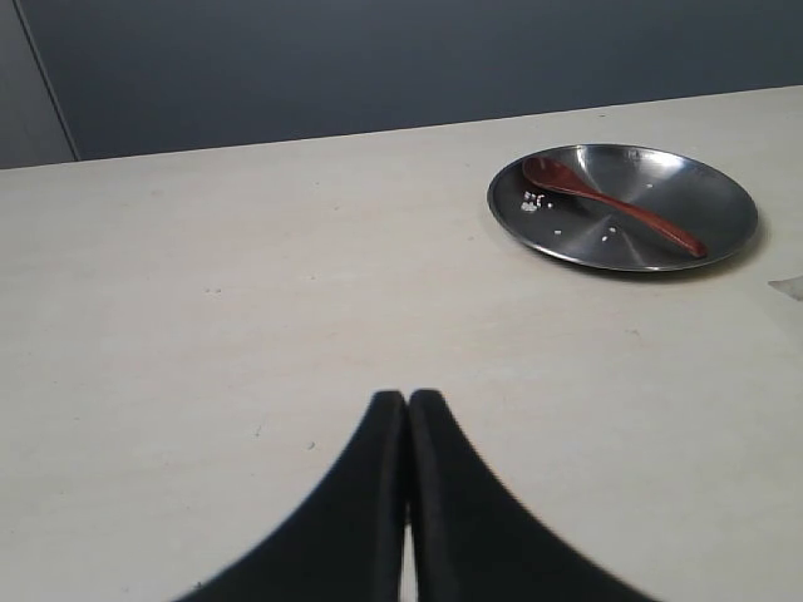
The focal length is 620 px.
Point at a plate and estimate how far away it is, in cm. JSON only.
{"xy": [717, 200], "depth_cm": 48.3}
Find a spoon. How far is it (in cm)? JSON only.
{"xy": [653, 222], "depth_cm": 45.5}
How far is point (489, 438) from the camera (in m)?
0.320
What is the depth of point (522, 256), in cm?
45.4
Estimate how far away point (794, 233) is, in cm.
46.2
